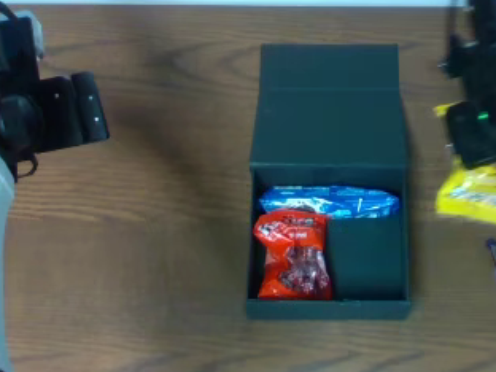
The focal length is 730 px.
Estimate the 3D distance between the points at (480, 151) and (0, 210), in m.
0.45
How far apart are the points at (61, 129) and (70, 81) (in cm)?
4.6
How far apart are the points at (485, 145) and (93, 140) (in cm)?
39.4
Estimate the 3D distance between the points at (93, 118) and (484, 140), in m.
0.39
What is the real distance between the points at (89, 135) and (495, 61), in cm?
39.8
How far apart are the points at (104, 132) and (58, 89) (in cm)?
5.8
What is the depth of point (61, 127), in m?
0.69
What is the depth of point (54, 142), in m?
0.70
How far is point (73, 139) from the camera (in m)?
0.70
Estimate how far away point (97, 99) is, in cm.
71.0
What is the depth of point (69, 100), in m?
0.69
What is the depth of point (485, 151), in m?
0.74
